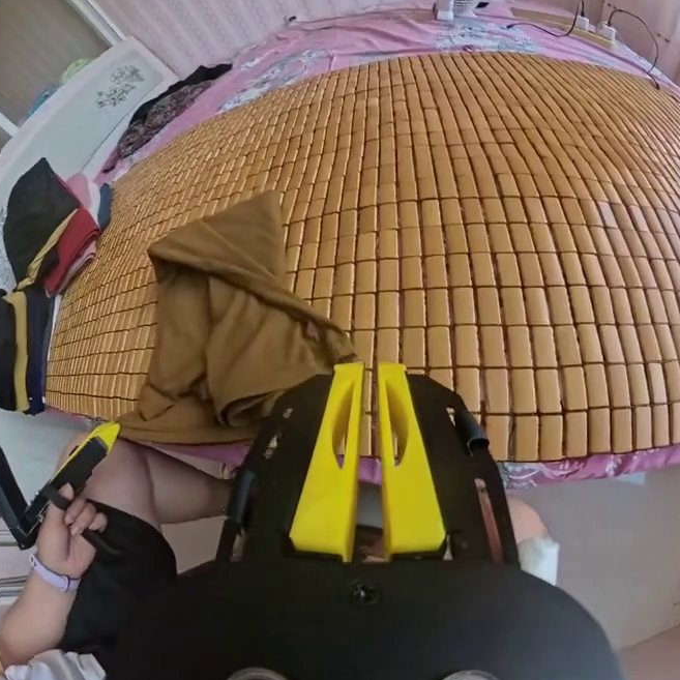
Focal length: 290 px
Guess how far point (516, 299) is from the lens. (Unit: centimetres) approximately 24.1 centimetres
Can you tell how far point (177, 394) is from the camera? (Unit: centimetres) approximately 33.1 centimetres
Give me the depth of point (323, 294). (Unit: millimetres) approximately 312 millimetres
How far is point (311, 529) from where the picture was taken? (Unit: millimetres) approximately 58 millimetres
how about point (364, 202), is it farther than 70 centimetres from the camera no
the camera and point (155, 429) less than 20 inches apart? yes
